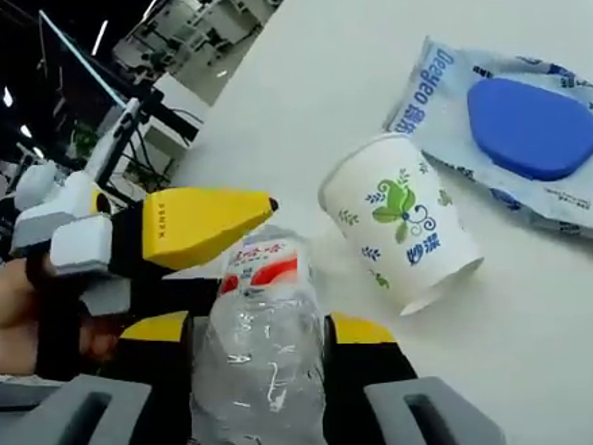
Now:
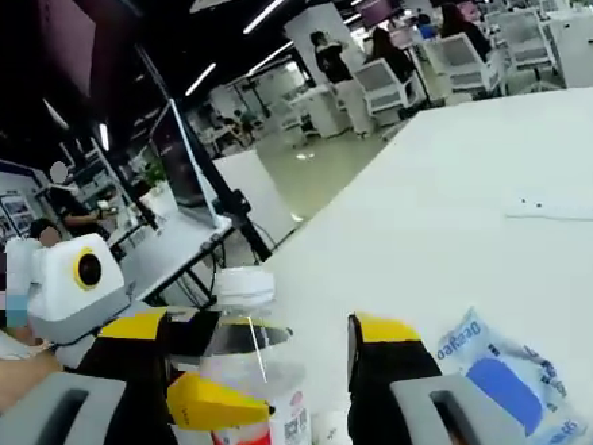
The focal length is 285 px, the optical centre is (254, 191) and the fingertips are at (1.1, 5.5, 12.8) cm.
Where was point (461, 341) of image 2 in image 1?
[437, 73]
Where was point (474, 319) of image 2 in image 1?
[438, 47]
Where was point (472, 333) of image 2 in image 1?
[444, 63]
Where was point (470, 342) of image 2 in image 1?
[449, 74]
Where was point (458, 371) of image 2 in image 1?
[449, 111]
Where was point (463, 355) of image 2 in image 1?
[449, 89]
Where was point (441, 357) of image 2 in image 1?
[423, 102]
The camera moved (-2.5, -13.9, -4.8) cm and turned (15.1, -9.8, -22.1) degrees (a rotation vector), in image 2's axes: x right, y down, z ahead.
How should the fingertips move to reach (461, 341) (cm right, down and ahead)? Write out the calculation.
Same point in image 1: (437, 73)
Lens distortion: too large to triangulate
Estimated depth ≈ 20.8 cm
Right of the camera ≈ 21.5 cm
Down from the camera ≈ 15.7 cm
From the fingertips = (right, down, depth) - fingertips = (21.5, 15.7, 20.8) - (1.1, 5.5, 12.8) = (20.4, 10.2, 8.0) cm
Between the fingers? no
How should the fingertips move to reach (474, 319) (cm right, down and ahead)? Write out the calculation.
Same point in image 1: (438, 47)
Lens distortion: too large to triangulate
Estimated depth ≈ 21.2 cm
Right of the camera ≈ 23.3 cm
Down from the camera ≈ 13.7 cm
From the fingertips = (right, down, depth) - fingertips = (23.3, 13.7, 21.2) - (1.1, 5.5, 12.8) = (22.2, 8.2, 8.4) cm
Between the fingers? no
